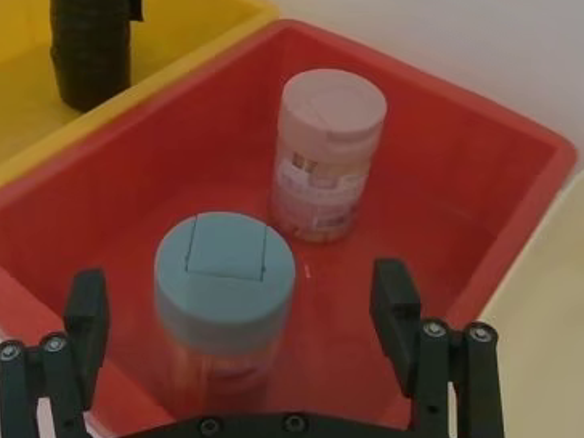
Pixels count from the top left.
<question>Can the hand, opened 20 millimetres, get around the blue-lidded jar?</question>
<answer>No.</answer>
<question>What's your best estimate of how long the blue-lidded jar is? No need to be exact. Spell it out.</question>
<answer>Seventy-one millimetres.</answer>
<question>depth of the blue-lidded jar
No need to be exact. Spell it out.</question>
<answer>Two hundred thirteen millimetres.</answer>
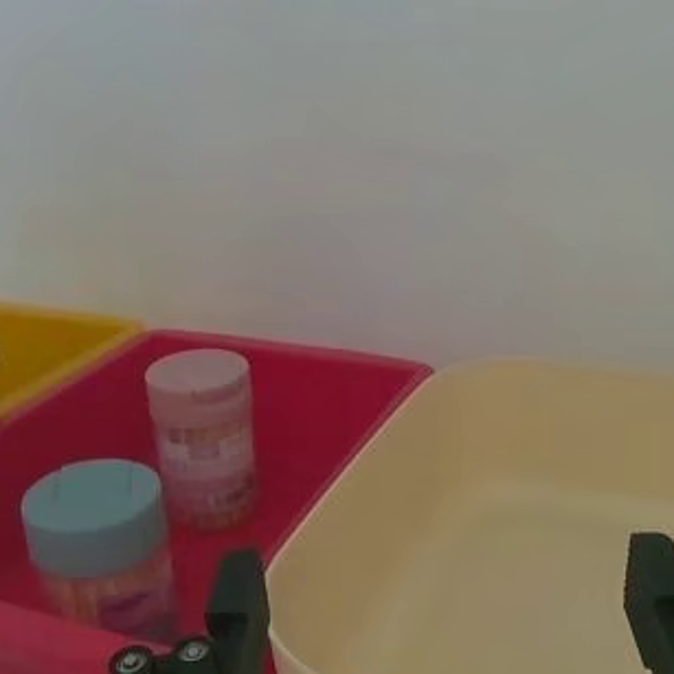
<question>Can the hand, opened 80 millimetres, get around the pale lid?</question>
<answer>Yes.</answer>
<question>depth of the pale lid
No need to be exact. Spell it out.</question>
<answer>Four hundred nine millimetres.</answer>
